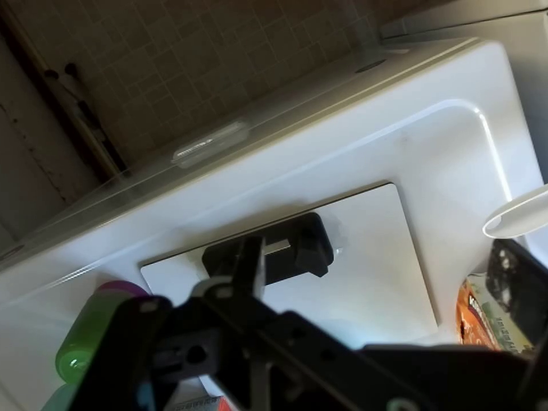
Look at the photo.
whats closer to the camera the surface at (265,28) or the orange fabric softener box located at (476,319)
the orange fabric softener box located at (476,319)

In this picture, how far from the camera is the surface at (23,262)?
49.4 cm

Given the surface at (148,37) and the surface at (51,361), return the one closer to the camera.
the surface at (51,361)

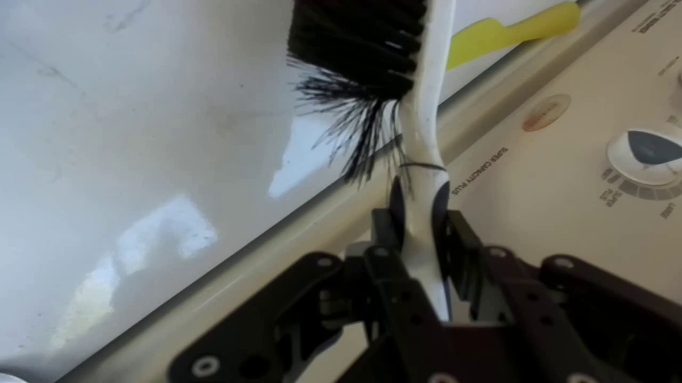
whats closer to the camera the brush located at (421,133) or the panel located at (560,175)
the brush

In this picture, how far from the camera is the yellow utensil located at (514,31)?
29.5 cm

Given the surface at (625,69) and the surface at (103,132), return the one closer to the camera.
the surface at (103,132)

